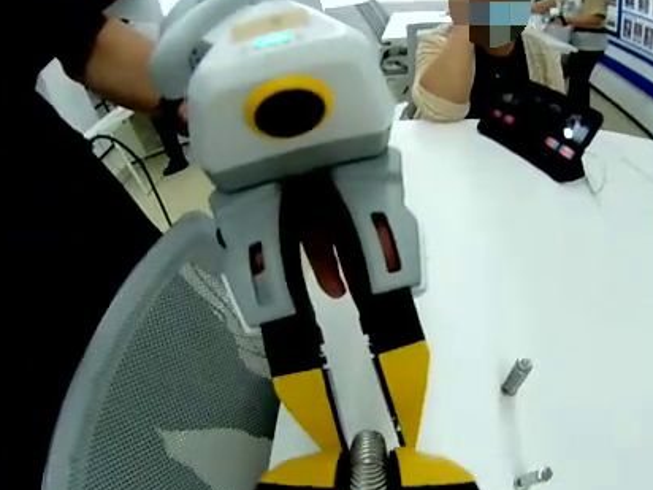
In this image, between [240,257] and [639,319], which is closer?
[240,257]

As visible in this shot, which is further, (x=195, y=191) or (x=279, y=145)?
(x=195, y=191)

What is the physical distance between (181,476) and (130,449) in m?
0.060

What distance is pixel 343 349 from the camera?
321mm

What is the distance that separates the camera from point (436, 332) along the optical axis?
30.9 centimetres

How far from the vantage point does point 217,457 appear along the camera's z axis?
10.99 inches

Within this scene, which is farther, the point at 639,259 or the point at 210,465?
the point at 639,259

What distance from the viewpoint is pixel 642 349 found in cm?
21.9

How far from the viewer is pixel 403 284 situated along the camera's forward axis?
12.5 centimetres

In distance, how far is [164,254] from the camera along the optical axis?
27.9 cm

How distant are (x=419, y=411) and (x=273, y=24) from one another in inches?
5.74

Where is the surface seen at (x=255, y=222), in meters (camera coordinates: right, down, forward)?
(-0.029, -0.010, 0.137)

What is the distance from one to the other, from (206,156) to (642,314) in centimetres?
43.3

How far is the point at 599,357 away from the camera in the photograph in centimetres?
23.4

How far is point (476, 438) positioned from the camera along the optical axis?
8.80 inches

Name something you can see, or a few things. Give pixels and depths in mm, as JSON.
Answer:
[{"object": "table", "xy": [490, 251], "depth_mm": 367}, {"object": "spring", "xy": [363, 467], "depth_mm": 96}]

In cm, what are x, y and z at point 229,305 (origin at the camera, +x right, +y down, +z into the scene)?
(-10.6, 6.2, 34.3)

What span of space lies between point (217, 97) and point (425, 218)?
1.256 ft
